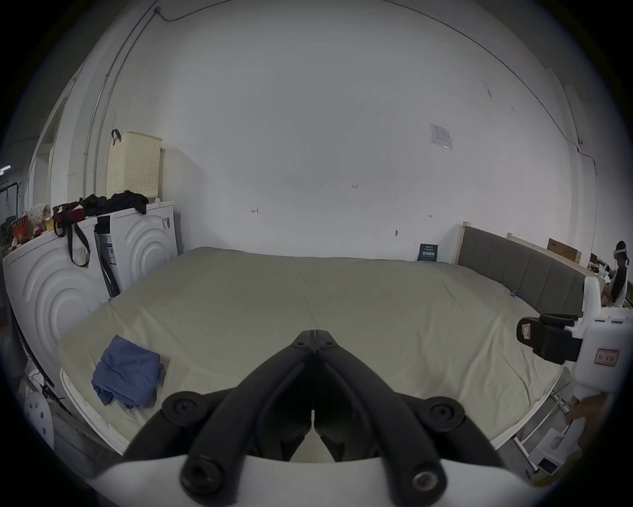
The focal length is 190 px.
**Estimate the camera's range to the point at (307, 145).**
about 1.062 m

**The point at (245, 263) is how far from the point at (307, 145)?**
about 0.816 m

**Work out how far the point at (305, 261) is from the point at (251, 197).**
about 0.556 m

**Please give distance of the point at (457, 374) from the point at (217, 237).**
about 1.462 m

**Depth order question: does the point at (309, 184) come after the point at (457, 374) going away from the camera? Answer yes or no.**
yes

